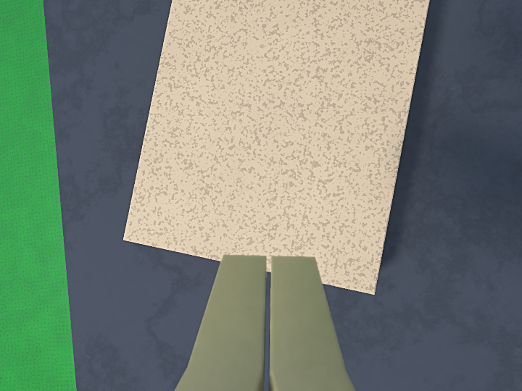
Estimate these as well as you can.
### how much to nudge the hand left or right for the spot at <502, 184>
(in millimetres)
167 millimetres to the right

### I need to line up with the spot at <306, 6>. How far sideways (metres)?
0.021 metres to the right

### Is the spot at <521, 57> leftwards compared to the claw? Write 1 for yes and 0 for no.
0

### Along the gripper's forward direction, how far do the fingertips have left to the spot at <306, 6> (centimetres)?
21.7 centimetres

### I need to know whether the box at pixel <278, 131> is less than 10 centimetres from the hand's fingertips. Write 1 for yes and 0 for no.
0

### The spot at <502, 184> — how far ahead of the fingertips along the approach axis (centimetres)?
20.1 centimetres

